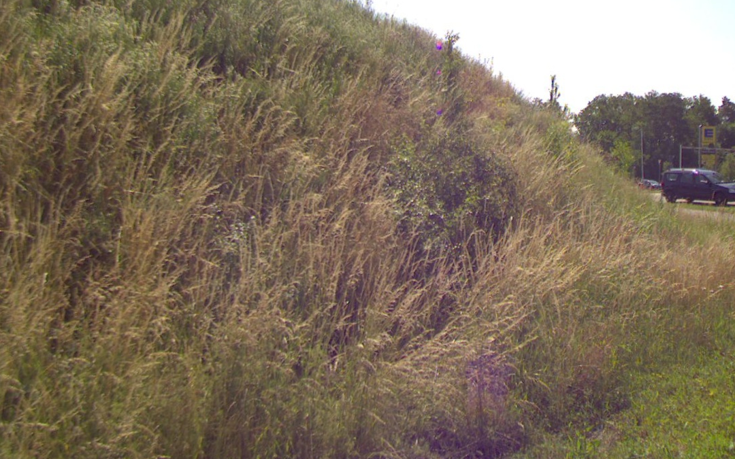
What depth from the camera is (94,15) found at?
719 centimetres

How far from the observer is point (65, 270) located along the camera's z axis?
474 centimetres

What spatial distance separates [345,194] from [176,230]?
5.08 ft

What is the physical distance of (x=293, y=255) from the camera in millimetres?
5587

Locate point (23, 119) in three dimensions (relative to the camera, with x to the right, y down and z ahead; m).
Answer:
(-2.65, -0.83, 5.50)

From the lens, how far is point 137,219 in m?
4.67

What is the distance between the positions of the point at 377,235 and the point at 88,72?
292 cm

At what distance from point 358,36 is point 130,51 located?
4.89m

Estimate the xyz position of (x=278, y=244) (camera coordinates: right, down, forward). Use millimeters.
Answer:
(-684, 105, 5396)

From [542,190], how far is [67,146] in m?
5.75

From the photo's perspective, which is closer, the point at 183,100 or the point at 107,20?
the point at 183,100

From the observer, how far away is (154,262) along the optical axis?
4753mm

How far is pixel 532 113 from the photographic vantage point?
46.4ft

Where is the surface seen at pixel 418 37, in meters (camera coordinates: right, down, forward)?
(1.09, -3.93, 14.11)

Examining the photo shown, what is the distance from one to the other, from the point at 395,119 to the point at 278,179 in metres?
2.95

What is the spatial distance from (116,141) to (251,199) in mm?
1425

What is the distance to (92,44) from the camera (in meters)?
6.63

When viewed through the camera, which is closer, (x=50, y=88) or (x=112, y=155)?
(x=112, y=155)

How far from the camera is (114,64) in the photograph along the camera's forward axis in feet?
22.7

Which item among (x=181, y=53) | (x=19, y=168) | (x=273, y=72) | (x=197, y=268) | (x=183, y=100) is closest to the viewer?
(x=197, y=268)

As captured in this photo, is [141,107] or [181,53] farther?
[181,53]

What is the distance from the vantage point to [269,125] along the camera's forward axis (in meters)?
5.90

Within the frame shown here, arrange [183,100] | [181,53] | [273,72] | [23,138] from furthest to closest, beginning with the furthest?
[273,72] > [181,53] > [183,100] > [23,138]
